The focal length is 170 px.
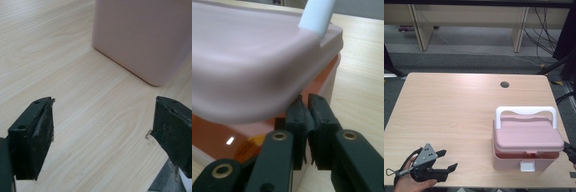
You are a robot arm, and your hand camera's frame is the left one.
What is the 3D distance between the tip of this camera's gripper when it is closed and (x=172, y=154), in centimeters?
4.7

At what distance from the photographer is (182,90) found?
269 mm

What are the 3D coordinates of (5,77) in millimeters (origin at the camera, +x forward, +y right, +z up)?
(238, -127, 26)

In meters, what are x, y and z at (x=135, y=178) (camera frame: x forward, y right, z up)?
(0.180, 0.041, -0.086)

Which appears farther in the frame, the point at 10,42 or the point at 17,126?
the point at 10,42

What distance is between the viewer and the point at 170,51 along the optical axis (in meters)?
0.21

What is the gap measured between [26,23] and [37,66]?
123 millimetres

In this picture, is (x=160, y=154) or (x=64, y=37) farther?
(x=64, y=37)

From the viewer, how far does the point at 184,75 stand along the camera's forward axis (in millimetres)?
289

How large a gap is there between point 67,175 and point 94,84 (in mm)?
128

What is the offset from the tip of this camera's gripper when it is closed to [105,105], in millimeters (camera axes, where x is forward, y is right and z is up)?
(118, 6, -5)

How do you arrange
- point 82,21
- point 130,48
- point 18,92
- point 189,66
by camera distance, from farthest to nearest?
point 82,21
point 189,66
point 130,48
point 18,92

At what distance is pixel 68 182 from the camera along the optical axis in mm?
168

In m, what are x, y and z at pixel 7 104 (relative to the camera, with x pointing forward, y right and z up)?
(0.212, -0.110, -0.010)

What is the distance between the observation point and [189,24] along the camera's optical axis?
180 millimetres

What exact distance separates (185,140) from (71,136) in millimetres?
142

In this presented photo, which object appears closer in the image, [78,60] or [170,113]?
[170,113]

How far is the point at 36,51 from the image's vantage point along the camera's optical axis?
0.917 ft

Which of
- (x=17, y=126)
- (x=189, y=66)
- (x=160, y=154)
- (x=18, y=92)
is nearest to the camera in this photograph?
(x=17, y=126)

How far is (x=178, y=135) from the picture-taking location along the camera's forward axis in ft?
0.27

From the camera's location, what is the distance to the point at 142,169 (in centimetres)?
18.7

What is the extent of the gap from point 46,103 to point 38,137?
2.1cm

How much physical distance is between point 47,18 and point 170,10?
0.25m

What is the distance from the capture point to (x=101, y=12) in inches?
9.74

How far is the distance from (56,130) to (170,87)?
0.18 m

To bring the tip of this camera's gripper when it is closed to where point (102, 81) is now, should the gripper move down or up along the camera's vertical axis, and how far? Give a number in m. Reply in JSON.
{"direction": "up", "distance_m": 0.029}

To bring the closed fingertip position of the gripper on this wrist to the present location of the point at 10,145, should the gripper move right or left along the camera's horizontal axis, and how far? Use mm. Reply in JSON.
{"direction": "left", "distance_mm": 40}
